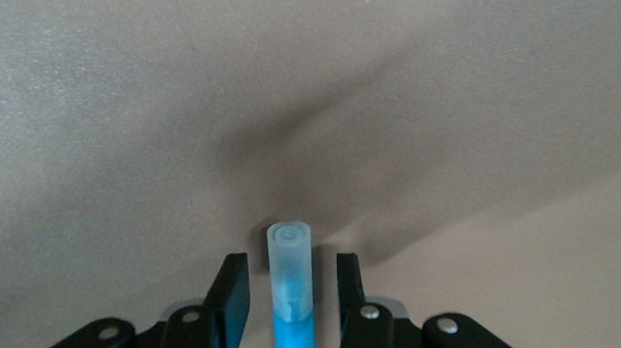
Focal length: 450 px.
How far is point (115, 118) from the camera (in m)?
0.143
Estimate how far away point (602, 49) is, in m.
0.148
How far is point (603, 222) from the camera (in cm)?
17.3
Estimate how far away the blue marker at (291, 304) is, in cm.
15.4
